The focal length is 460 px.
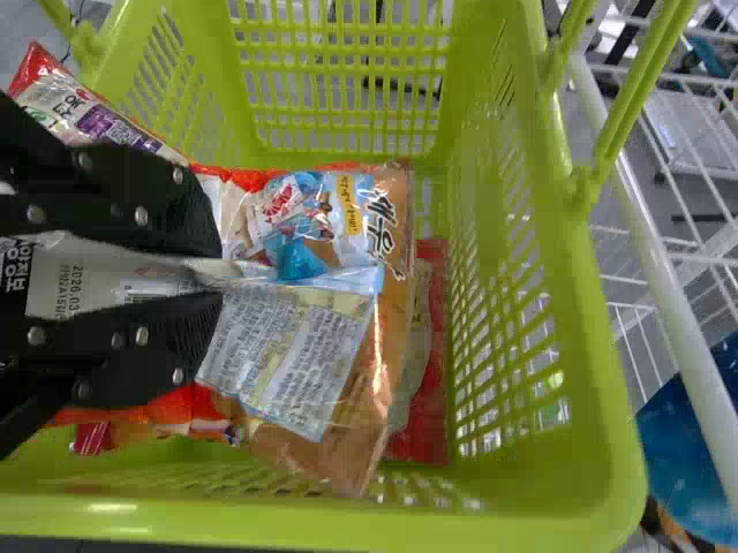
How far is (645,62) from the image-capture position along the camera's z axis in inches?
6.02

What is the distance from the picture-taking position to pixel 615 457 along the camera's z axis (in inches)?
5.85

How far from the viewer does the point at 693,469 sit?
267 mm

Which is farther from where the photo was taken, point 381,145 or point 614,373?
point 381,145

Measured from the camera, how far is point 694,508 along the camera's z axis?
265 millimetres

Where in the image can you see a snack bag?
(288, 357)

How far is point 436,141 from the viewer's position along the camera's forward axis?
16.17 inches

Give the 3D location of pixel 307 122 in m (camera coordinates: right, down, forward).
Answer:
(-0.060, -0.137, 0.410)

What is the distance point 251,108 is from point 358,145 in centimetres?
9.8

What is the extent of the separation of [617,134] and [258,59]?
0.293 meters

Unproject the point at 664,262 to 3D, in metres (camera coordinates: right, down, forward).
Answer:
(0.128, -0.005, 0.198)

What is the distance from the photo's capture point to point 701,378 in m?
0.170

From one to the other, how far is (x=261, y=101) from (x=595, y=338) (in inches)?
13.15

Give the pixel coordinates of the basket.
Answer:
(605, 461)

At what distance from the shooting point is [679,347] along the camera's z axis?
0.178 metres

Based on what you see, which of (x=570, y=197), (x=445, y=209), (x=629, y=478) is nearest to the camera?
(x=629, y=478)

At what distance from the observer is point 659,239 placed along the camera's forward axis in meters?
0.207

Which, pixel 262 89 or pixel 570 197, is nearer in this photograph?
pixel 570 197

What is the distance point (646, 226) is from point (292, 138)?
0.309 meters
